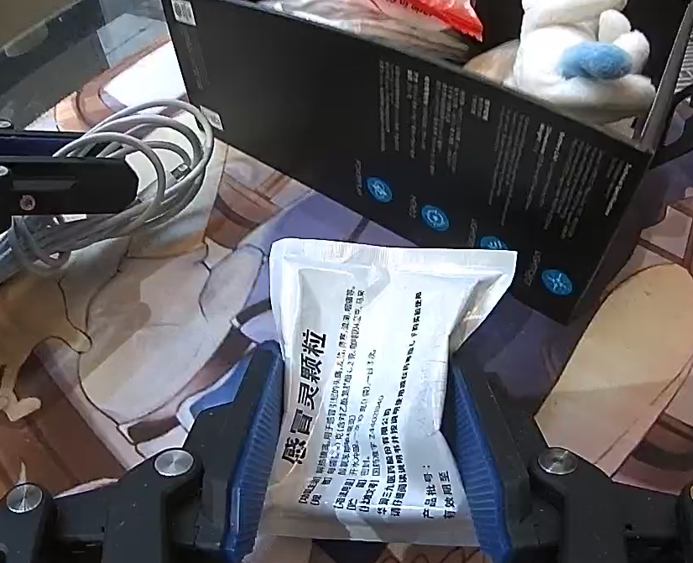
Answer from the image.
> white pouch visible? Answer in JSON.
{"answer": true}
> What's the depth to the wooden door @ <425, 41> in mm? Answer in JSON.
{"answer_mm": null}
